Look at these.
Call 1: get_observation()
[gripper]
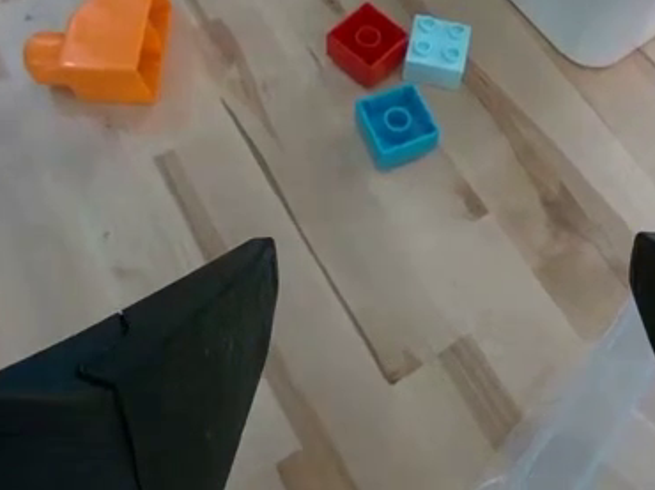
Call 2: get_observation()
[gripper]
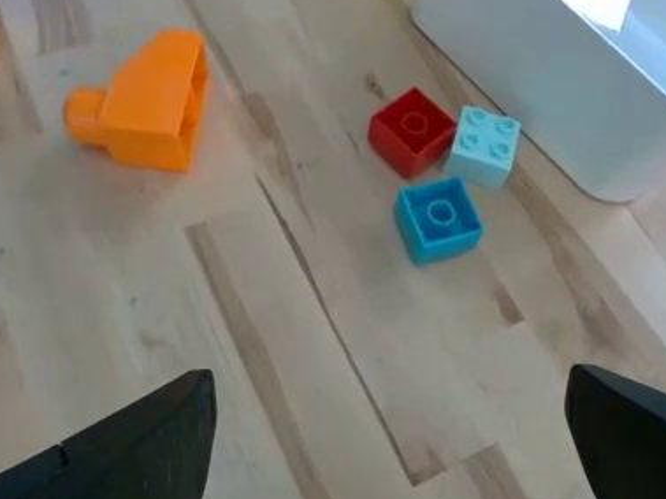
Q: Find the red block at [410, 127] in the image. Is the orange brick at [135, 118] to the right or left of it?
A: left
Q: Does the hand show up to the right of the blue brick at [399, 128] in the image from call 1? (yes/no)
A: yes
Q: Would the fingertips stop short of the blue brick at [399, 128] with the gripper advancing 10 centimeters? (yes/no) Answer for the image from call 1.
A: yes
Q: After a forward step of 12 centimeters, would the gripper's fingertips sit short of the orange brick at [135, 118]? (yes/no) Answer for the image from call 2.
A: yes
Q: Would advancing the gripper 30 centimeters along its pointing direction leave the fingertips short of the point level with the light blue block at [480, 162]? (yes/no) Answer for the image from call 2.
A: no
